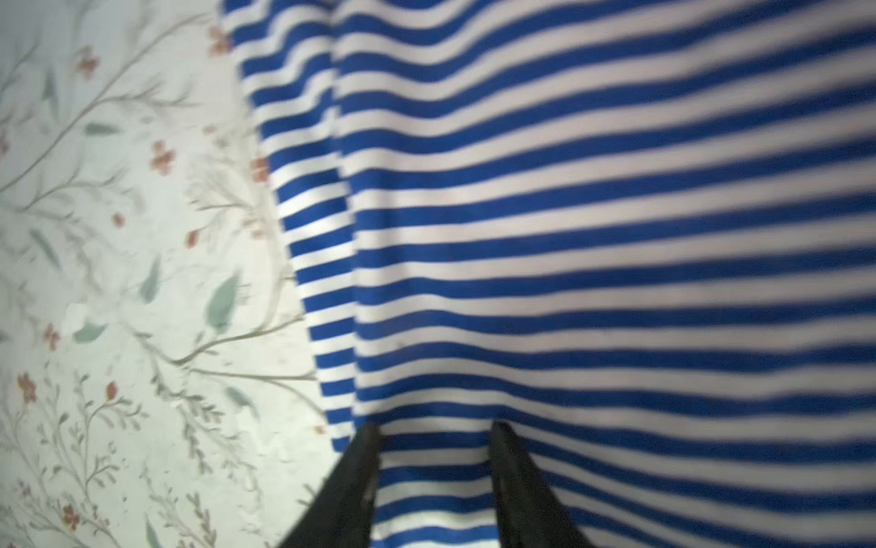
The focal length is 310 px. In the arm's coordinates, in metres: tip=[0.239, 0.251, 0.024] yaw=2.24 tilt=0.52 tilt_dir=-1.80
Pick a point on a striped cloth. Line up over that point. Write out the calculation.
Striped cloth: pixel (640, 221)
Spot straight below the gripper: (435, 435)
Gap right in the picture ≈ 0.054 m
Gap up in the picture ≈ 0.062 m
Picture right, in the arm's axes = (cos(yaw), sin(yaw)) = (cos(2.24), sin(2.24)) = (-0.620, 0.784)
Picture up, in the arm's axes = (-sin(yaw), cos(yaw)) = (-0.784, -0.620)
Move = gap right × picture right + gap up × picture up = 0.054 × (-0.620, 0.784) + 0.062 × (-0.784, -0.620) = (-0.082, 0.004) m
New position = tip + move = (0.239, 0.251) + (-0.082, 0.004) = (0.157, 0.255) m
Length of the move = √((-0.082)² + 0.004²) = 0.082 m
Lined up before moving (within 0.02 m)? 0.082 ≥ 0.02, so no
